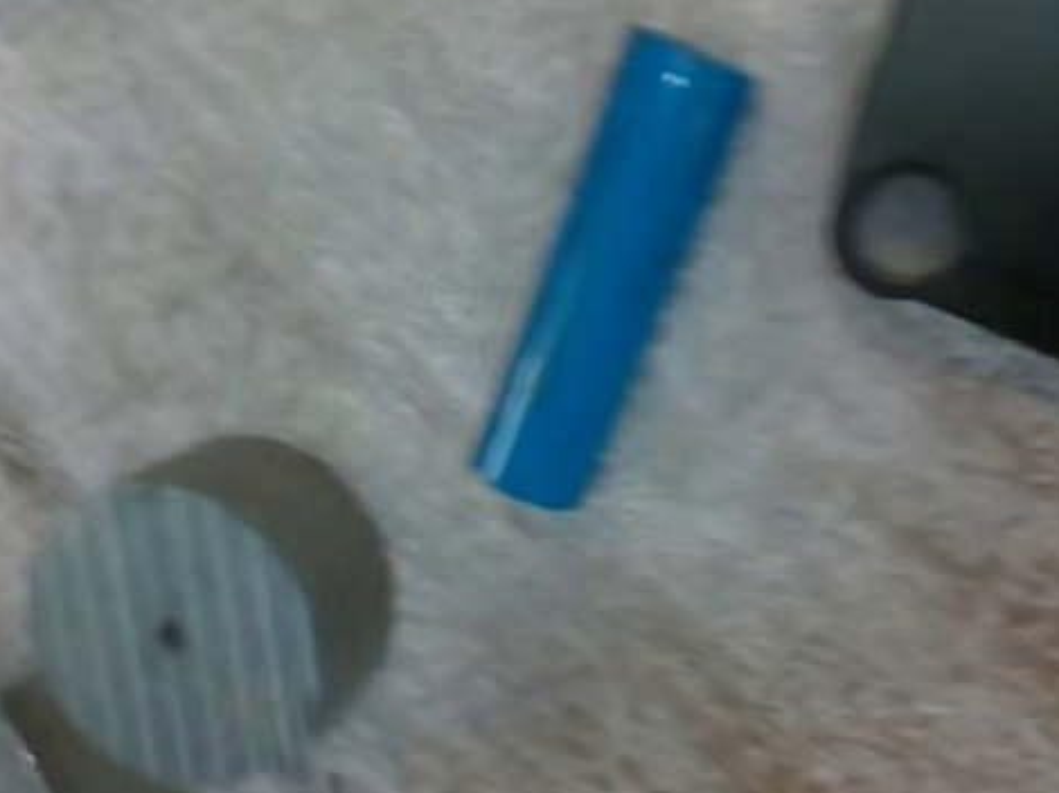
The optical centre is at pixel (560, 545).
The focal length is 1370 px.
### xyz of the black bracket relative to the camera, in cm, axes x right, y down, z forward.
5.4, -4.7, 16.8

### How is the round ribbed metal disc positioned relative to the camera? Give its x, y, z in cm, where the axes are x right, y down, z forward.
-5.7, 1.3, 20.6

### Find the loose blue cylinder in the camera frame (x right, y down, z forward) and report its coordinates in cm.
0.7, -3.7, 18.4

